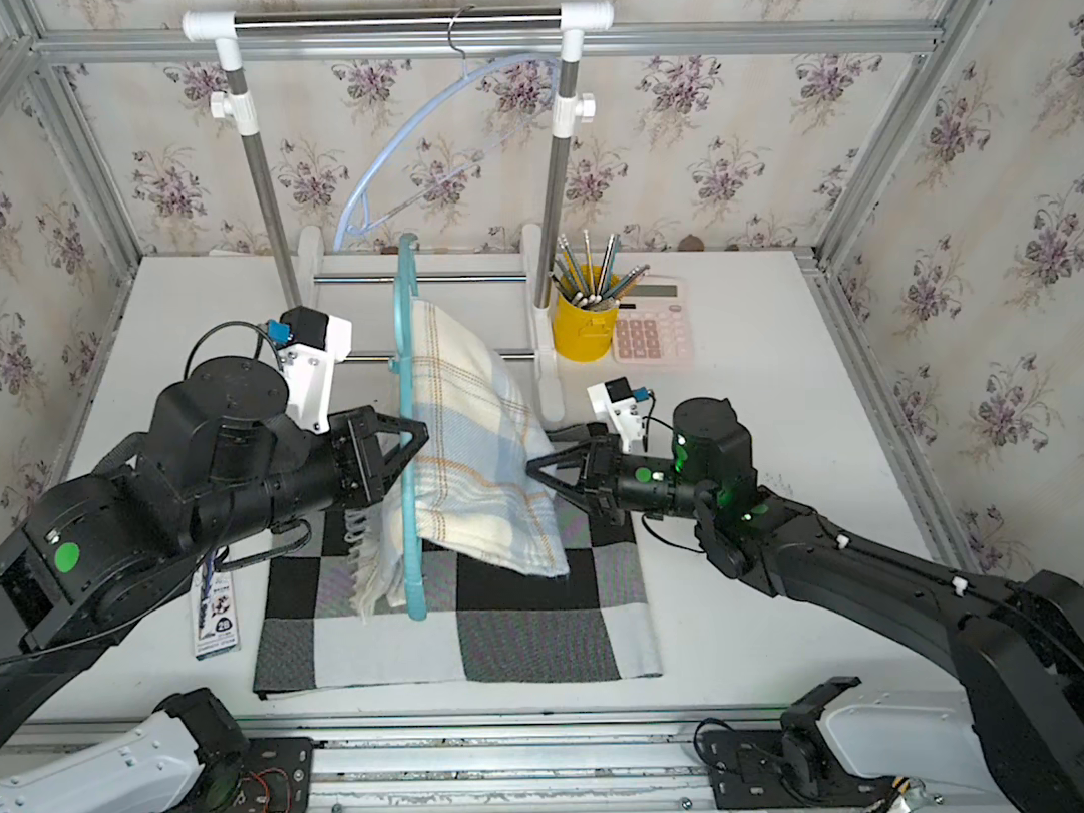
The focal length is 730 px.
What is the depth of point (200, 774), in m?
0.624
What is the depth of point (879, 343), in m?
1.168
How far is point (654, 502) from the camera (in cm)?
71.8
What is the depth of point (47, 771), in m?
0.534
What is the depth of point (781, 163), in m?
1.160
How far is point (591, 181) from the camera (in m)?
1.185
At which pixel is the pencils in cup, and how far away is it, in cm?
(586, 284), 106.5 cm
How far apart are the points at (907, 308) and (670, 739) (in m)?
0.716
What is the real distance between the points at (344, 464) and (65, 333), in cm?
77.7
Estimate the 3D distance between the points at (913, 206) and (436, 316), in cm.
78.2
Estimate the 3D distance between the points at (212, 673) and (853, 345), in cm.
102.7
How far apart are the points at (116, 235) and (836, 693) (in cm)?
115.1
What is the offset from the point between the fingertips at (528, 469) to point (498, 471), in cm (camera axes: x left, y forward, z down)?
3.6, -5.2, -0.8
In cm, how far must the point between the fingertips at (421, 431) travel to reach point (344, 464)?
10.3
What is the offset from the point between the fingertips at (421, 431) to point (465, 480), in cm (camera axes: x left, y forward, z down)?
-3.7, 8.5, 5.8
